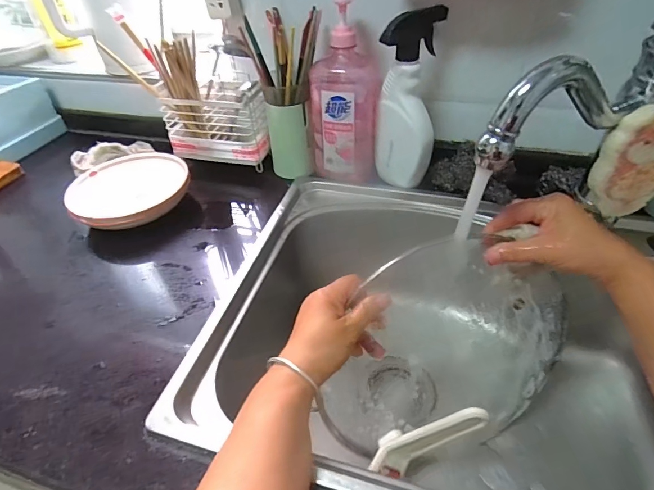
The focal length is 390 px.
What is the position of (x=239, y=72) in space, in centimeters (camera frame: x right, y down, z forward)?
(-14.2, -28.2, 62.4)

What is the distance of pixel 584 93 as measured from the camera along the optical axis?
12.32 inches

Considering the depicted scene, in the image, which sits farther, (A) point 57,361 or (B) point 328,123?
(B) point 328,123

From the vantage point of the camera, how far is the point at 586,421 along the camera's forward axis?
0.513 metres

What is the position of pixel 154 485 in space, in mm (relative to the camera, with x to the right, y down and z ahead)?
(-143, 199, 326)

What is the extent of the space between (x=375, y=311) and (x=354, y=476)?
13.9cm

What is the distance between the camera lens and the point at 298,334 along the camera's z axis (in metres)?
0.360

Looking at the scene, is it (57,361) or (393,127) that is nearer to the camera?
(57,361)

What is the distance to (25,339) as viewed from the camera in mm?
448

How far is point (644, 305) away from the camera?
13.20 inches

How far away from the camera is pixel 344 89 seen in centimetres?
52.1

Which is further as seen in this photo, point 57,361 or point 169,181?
point 169,181

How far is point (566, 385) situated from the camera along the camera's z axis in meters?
0.539

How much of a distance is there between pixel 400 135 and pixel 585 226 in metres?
0.270

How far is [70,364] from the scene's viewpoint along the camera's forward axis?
0.415 m

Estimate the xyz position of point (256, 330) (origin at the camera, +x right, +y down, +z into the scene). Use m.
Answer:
(-0.093, 0.112, 0.514)

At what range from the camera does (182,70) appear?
1.746 feet

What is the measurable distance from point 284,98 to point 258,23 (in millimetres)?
130

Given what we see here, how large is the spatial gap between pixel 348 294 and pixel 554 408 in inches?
14.45

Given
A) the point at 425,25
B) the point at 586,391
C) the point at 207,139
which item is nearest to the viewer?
the point at 425,25

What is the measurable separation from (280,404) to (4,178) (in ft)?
2.121

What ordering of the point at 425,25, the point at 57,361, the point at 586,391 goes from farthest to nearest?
1. the point at 586,391
2. the point at 425,25
3. the point at 57,361

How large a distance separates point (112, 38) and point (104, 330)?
0.524 metres
